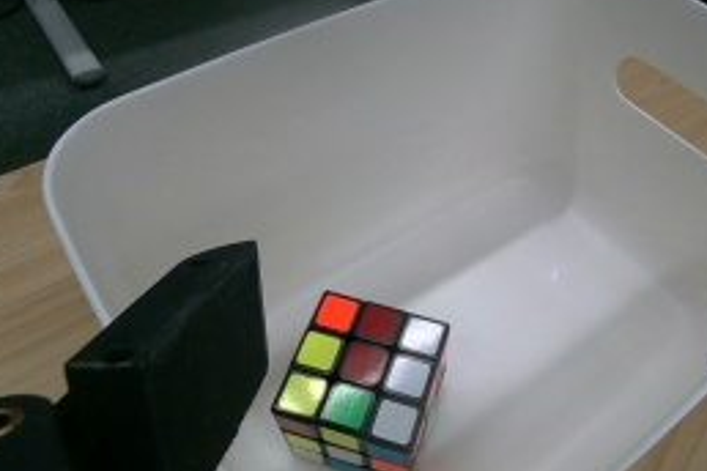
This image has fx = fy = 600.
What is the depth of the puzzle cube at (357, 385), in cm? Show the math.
Real span ≈ 5.6 cm
Opposite edges: (291, 365), (429, 408)
Apparent span = √((429 − 291)² + (408 − 365)²) = 145 px
Distance from the camera = focal length × real span ÷ apparent span = 600 × 5.6 ÷ 145 = 23.2 cm
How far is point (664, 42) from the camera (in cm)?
27.6
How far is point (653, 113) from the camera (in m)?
0.441
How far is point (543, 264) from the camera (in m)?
0.343
